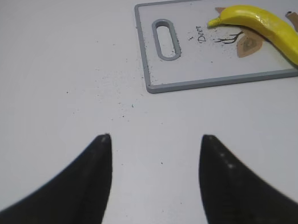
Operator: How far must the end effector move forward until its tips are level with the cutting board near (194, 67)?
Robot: 13.2 inches
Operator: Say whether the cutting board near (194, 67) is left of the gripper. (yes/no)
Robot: no
